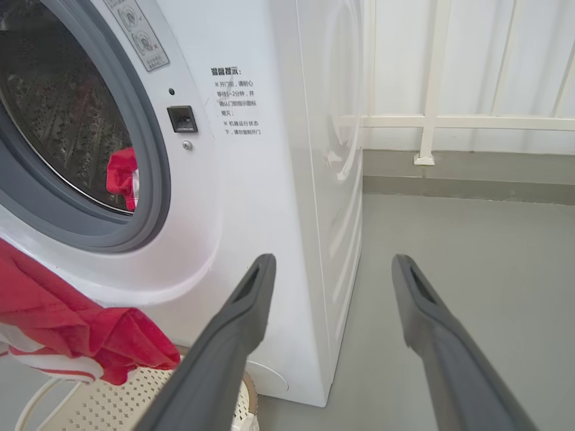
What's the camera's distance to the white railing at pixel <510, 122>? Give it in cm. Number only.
82.6
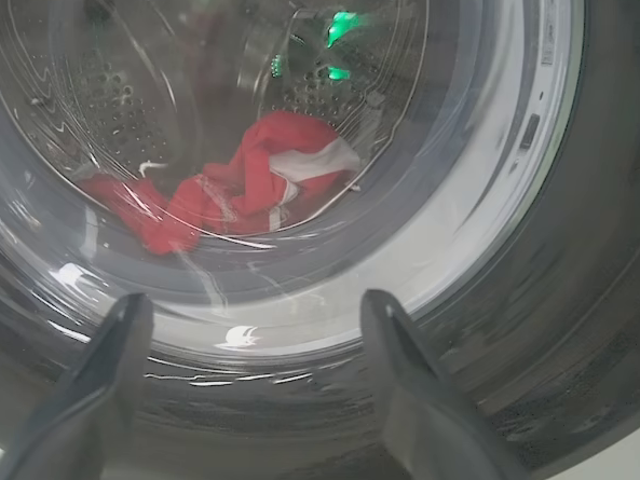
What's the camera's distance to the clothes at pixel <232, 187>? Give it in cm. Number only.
37.9
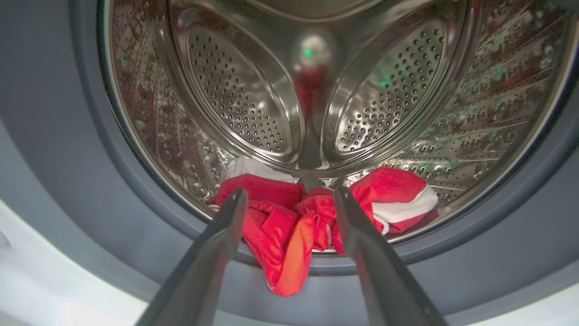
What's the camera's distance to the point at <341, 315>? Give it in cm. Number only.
19.2
